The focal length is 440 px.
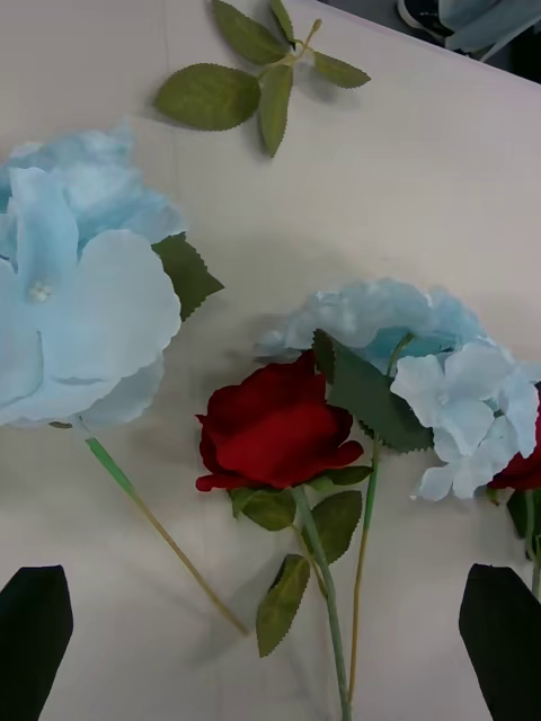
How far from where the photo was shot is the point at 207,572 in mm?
259

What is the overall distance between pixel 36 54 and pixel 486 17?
1.577 metres

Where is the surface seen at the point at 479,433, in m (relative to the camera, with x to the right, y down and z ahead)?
(0.109, 0.037, 0.227)

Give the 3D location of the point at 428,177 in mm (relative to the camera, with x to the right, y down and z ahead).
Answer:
(134, -153, 366)

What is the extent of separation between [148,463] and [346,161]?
255mm

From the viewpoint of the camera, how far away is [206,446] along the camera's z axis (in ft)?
0.805

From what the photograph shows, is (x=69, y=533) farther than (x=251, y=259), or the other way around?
(x=251, y=259)

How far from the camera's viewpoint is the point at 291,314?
297 mm

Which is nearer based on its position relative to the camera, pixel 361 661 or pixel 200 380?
pixel 200 380

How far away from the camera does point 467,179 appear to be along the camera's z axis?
0.388 meters

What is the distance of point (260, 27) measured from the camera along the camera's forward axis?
29.7cm

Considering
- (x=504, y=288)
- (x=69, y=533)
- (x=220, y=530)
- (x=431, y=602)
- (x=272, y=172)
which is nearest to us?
(x=69, y=533)

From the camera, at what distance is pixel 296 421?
0.212 meters

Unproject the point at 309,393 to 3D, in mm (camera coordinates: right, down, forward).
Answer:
(21, 17, 223)

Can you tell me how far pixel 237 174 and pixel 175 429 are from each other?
168mm

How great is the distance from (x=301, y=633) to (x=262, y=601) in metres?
0.038

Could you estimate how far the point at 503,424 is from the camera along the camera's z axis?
240 mm

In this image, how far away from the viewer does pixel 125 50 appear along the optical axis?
0.261 m

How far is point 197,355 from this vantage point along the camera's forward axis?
0.266 m

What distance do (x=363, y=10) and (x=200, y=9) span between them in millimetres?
1399

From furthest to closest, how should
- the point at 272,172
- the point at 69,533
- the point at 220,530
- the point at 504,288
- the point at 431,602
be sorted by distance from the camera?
1. the point at 504,288
2. the point at 431,602
3. the point at 272,172
4. the point at 220,530
5. the point at 69,533

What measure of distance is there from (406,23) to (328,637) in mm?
1751
